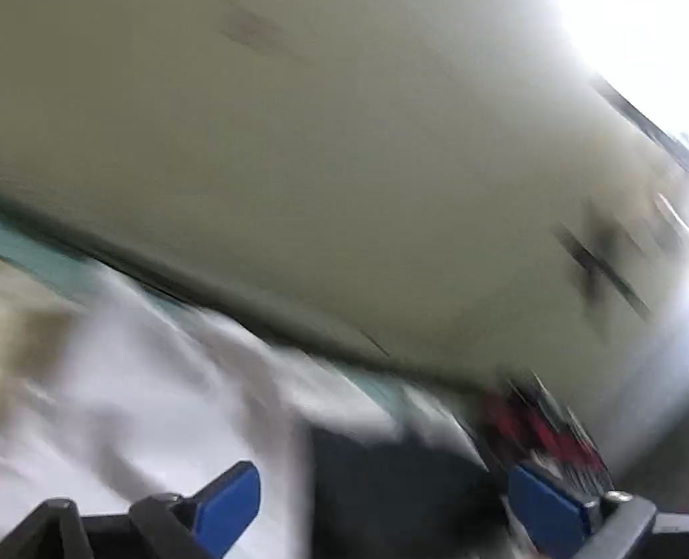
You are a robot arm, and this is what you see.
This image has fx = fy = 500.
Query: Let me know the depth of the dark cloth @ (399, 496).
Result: Maybe 13.1in.
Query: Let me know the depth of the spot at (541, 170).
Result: Maybe 20.7in.
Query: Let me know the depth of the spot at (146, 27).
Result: Maybe 13.6in.
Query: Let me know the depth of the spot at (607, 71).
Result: Maybe 18.3in.
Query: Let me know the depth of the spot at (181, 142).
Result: Maybe 16.0in.
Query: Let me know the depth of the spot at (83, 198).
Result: Maybe 15.5in.
